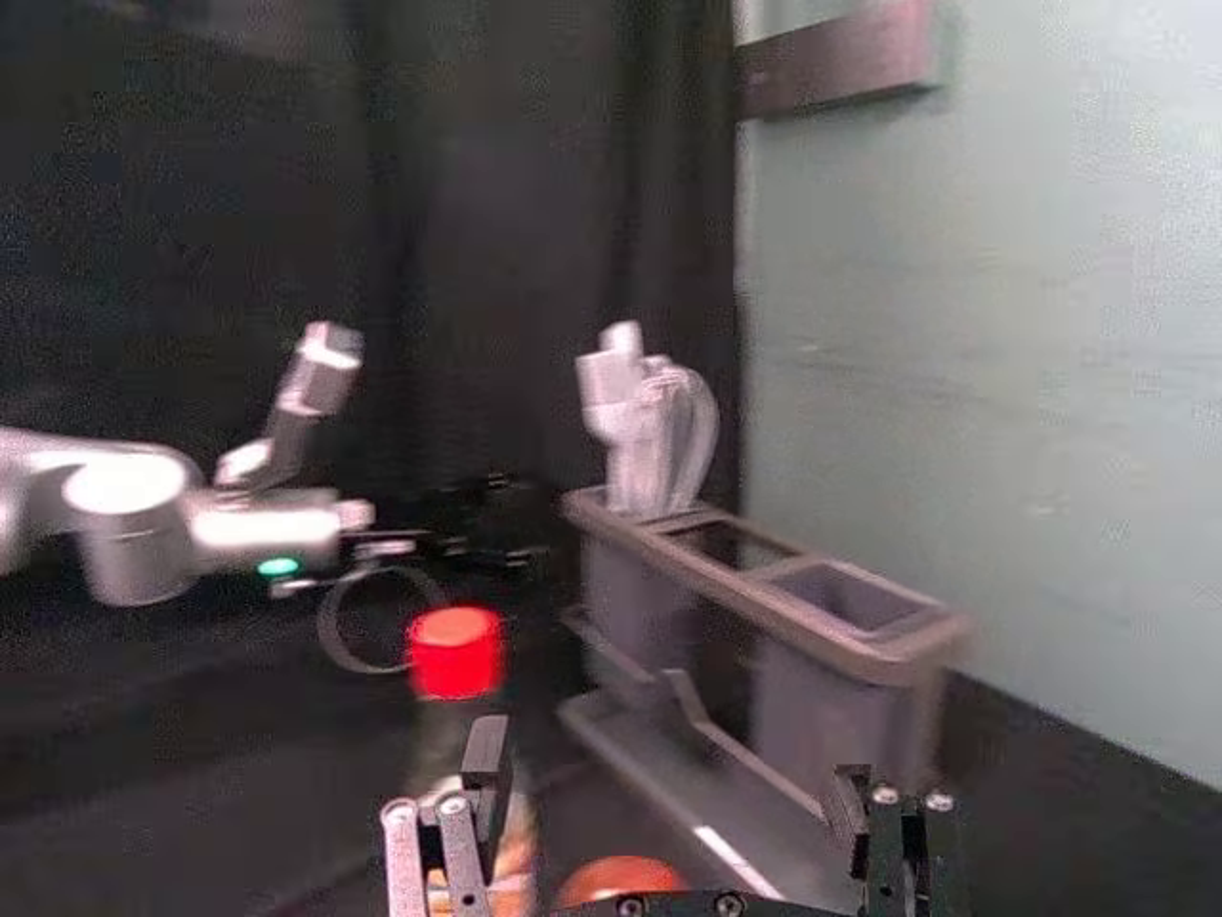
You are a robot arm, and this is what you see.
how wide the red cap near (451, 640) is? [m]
0.033 m
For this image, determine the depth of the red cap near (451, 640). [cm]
26.1 cm
